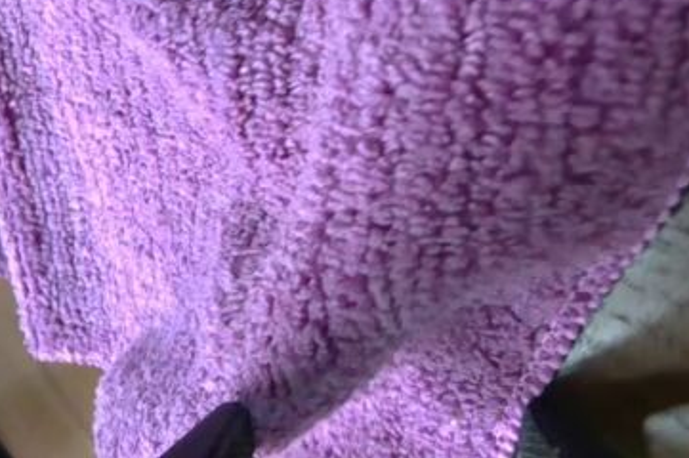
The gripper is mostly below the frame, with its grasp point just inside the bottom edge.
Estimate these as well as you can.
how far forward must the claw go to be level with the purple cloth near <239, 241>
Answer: Around 3.2 cm to go.
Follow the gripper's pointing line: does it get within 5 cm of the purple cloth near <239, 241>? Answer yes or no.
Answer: yes
